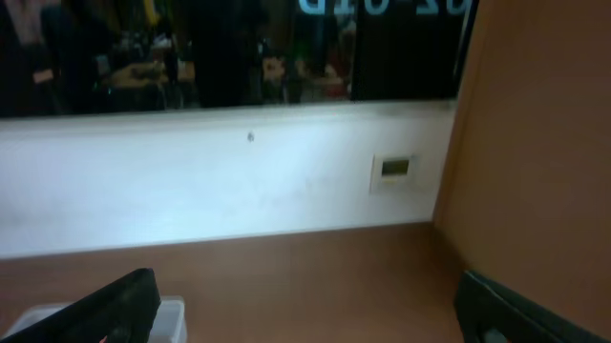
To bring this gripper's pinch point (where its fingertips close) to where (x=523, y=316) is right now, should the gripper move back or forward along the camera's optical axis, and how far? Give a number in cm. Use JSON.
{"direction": "back", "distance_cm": 2.9}

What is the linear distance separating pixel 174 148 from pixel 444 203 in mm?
798

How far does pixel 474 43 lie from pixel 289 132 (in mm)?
511

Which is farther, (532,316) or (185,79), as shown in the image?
(185,79)

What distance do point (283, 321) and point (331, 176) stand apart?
0.401 m

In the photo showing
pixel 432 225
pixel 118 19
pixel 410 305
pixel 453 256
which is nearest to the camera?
pixel 118 19

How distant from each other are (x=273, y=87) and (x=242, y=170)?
0.241 metres

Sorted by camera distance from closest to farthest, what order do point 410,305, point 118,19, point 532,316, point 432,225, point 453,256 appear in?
point 532,316, point 118,19, point 410,305, point 453,256, point 432,225

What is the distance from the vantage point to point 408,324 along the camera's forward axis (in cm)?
70.1

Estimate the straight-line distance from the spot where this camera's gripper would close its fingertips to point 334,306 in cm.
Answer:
71.6

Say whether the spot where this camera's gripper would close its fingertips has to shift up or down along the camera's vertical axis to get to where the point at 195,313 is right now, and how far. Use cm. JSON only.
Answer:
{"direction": "down", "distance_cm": 30.4}

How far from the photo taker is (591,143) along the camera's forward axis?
500mm

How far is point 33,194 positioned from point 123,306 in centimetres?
98.4

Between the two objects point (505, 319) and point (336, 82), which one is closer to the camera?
point (505, 319)

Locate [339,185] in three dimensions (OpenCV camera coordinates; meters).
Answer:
(0.108, 0.044, 0.915)

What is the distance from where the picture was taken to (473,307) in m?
0.084

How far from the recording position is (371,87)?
31.36 inches

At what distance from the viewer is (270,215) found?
939mm

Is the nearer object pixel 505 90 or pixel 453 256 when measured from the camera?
pixel 505 90

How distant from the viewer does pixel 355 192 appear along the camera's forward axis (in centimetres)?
93.6

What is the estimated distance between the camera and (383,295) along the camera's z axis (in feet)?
2.530

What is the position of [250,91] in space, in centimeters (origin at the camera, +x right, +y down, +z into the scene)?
(-12.9, -19.4, 76.5)

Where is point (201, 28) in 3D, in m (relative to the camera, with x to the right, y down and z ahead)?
(-0.226, -0.319, 0.690)

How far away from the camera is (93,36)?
26.39 inches

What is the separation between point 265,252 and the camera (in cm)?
90.6

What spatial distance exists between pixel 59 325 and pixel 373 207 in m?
0.956

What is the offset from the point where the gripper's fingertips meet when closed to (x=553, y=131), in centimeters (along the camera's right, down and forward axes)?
(46.1, -10.6, 47.0)
